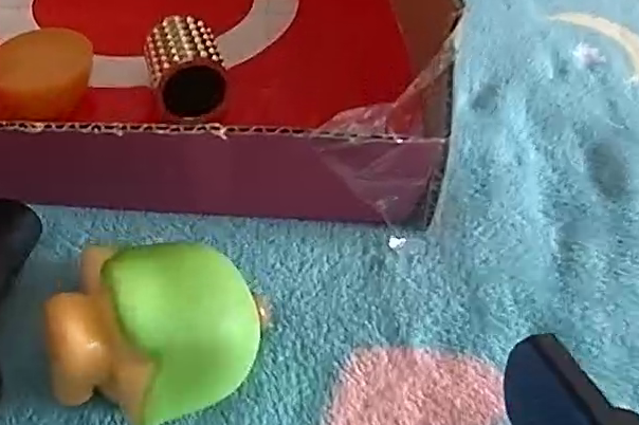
**Question:** Could you tell me whether the green toy located at (x=160, y=329) would fit into a gap 2 centimeters wide? Yes or no?
**Answer:** no

**Question:** Of the green toy located at (x=160, y=329) and the gold cylinder located at (x=183, y=62), which lies nearer to the camera?
**Answer:** the green toy

**Question:** Next, the distance between the green toy located at (x=160, y=329) and the gold cylinder located at (x=183, y=62). Round it.
**Answer:** 10 centimeters

